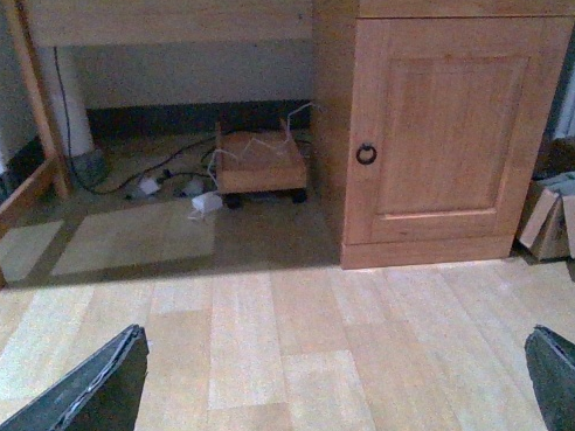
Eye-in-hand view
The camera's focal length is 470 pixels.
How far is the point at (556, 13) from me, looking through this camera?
Roughly 84.1 centimeters.

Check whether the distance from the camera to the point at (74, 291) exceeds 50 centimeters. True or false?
True.

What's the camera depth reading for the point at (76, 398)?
Roughly 7.4 centimeters.

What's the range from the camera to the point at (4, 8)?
Roughly 114.9 centimeters.

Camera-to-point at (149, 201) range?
Roughly 137.3 centimeters.

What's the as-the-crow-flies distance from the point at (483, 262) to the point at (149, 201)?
Roughly 92.4 centimeters.

